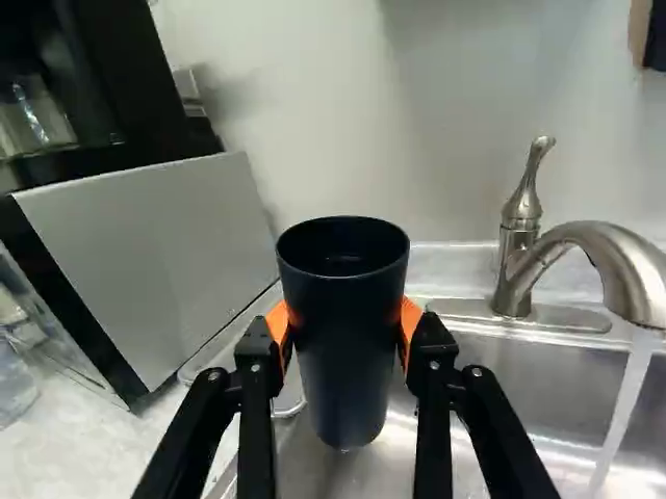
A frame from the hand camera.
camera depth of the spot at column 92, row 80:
12.4 inches
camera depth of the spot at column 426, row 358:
4.9 inches
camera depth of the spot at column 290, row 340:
6.3 inches
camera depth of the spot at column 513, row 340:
14.9 inches
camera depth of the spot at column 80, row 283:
10.9 inches
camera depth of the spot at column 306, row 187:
22.5 inches
